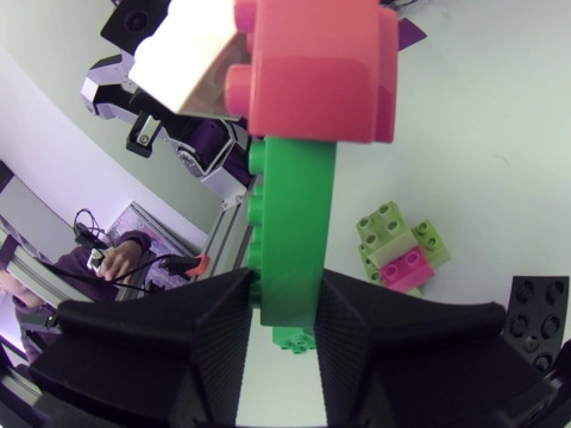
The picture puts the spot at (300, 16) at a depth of 0.058 m.
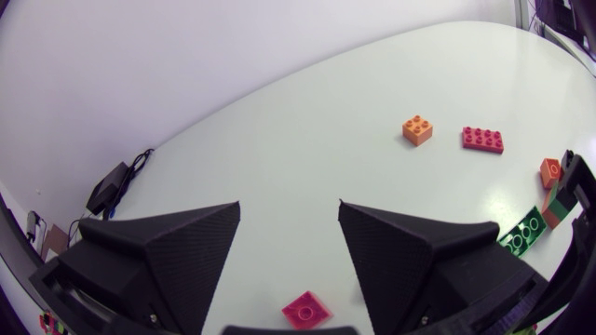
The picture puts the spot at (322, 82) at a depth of 0.463 m.
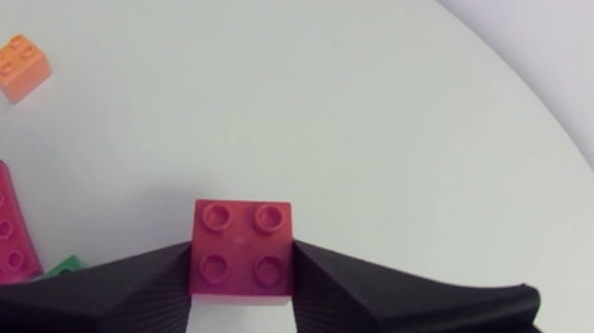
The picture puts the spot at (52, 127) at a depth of 0.150 m.
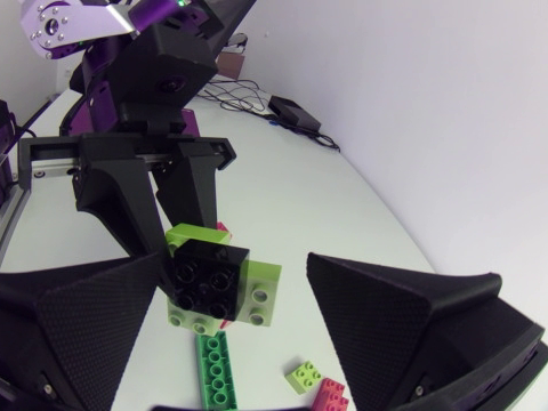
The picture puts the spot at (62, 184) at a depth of 0.332 m.
